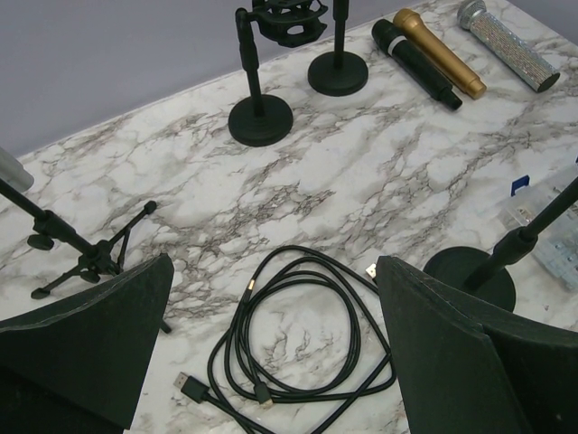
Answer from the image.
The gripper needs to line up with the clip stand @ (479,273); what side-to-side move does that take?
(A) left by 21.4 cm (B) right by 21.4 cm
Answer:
B
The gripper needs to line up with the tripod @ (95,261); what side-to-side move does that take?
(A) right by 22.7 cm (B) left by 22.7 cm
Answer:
B
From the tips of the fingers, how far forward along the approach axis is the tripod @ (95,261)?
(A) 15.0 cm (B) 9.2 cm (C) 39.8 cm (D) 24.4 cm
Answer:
A
